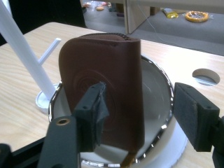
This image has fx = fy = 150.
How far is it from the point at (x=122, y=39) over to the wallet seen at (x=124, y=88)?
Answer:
1.2 inches or so.
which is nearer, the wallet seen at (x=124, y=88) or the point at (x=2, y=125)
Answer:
The wallet seen at (x=124, y=88) is closest.
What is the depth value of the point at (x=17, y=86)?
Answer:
The camera is 13.3 inches from the point at (x=17, y=86).
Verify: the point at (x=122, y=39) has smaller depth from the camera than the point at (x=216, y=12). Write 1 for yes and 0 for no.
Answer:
1
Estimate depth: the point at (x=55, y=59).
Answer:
Looks like 15.4 inches.
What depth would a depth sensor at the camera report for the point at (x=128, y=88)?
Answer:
3.8 inches.
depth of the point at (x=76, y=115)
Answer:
Roughly 2.7 inches.
